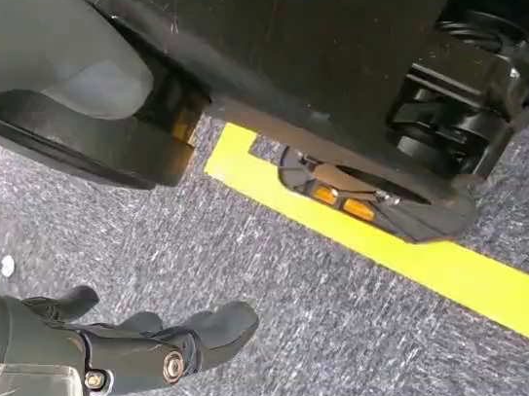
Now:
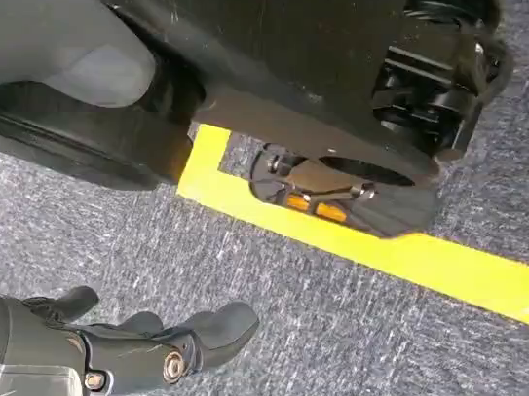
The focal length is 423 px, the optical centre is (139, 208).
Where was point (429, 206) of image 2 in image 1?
[464, 215]
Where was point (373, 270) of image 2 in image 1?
[394, 273]
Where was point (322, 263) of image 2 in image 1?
[343, 259]
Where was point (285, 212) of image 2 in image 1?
[312, 203]
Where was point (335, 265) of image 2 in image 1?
[356, 263]
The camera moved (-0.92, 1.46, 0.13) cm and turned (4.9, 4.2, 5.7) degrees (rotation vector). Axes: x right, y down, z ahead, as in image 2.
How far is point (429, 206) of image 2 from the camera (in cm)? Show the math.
Same point in image 1: (464, 215)
Lens distortion: small
Corrected for the turn = (464, 215) rotated by (-4.9, -4.2, -5.7) degrees = (419, 221)
Shift in y = 221 - 206 = 15 px
Pixels from centre = 221 - 208 = 13 px
Depth = (focal length * move down - pixels from centre * move ahead) / shift = (423 * 1.46 - 13 * 0.13) / 15 = (617.58 - 1.69) / 15 = 615.89 / 15 = 41.1 cm
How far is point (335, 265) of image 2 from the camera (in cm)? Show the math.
Same point in image 1: (356, 263)
Lens distortion: small
Corrected for the turn = (356, 263) rotated by (-4.9, -4.2, -5.7) degrees = (327, 278)
Shift in y = 278 - 265 = 13 px
Pixels from centre = 278 - 208 = 70 px
Depth = (focal length * move down - pixels from centre * move ahead) / shift = (423 * 1.46 - 70 * 0.13) / 13 = (617.58 - 9.1) / 13 = 608.48 / 13 = 46.8 cm
